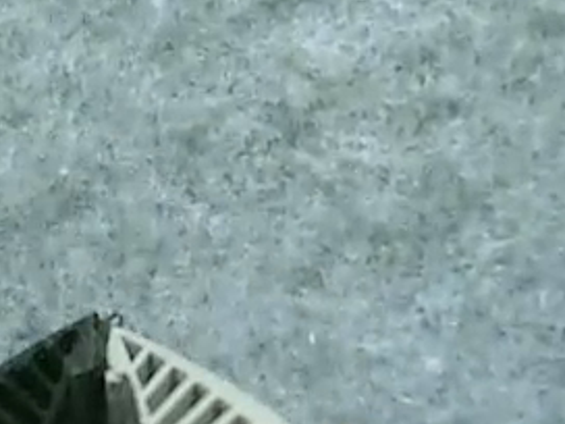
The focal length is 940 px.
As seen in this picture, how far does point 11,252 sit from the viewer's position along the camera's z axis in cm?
14.4

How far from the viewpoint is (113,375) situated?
0.116m

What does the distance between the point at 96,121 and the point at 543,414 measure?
3.11 inches

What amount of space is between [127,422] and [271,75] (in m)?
0.061

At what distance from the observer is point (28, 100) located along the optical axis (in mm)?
148

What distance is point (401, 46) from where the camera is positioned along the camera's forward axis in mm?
148

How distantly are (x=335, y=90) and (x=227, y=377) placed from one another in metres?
0.047

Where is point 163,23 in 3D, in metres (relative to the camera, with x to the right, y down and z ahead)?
(-0.019, -0.030, 0.149)

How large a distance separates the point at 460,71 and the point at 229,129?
36 mm

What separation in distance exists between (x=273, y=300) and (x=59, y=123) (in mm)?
44

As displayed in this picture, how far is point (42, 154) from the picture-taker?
146 mm

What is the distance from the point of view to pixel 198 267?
0.143 meters

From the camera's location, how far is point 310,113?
0.147 m

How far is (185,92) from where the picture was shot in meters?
0.148

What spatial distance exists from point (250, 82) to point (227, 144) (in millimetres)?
11

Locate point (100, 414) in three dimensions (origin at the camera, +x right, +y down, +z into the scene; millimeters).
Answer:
(-23, 26, 118)

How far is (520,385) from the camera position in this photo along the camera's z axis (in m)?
0.140

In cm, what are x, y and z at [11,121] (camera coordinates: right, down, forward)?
(-4.4, -1.5, 14.7)
